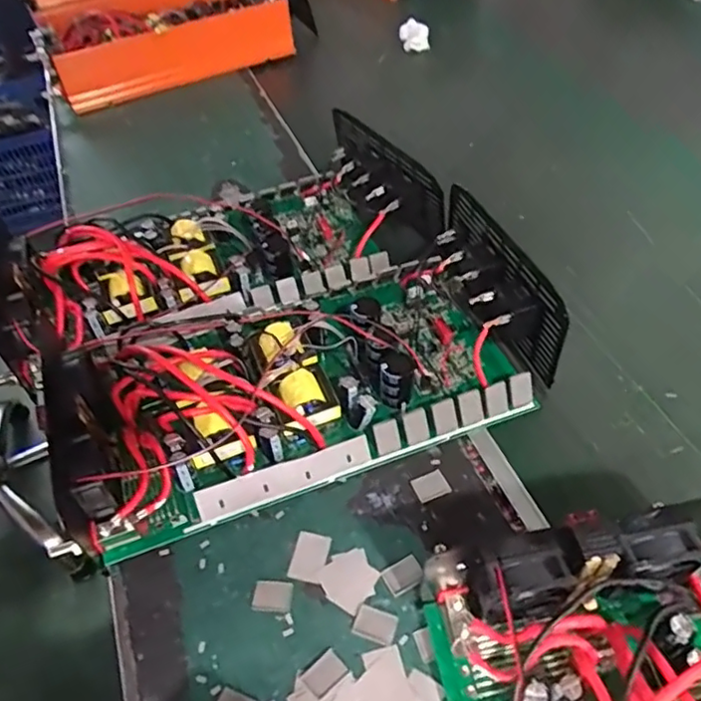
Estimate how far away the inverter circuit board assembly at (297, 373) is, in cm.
48.3
